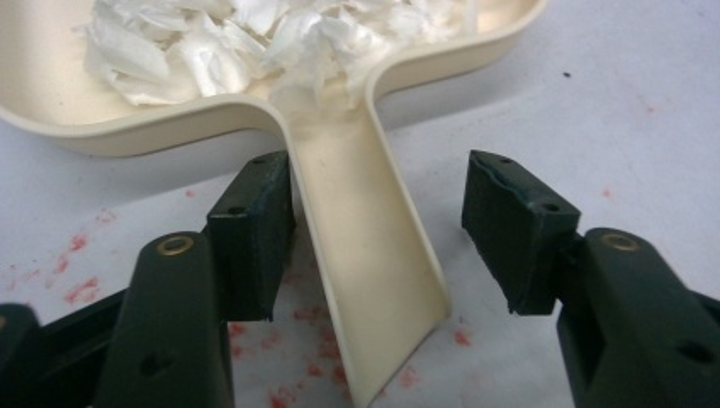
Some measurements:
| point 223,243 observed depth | 7.2 cm |
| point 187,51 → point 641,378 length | 13.4 cm |
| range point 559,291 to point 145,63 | 12.7 cm |
